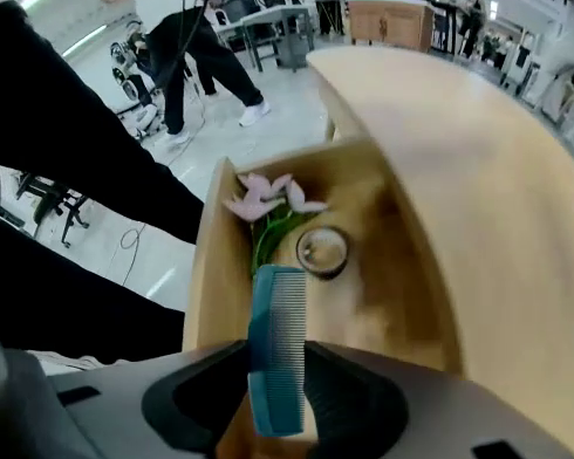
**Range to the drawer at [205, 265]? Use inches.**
Looks like 5.5 in.

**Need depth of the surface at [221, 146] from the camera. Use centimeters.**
Depth: 110.1 cm.

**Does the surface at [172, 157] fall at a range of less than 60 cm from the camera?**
no

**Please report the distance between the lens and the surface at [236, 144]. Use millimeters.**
Maybe 1076 mm.

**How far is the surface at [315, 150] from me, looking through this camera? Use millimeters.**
Somewhere near 197 mm.

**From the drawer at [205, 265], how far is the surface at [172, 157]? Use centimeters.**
I'd say 147.9 cm.

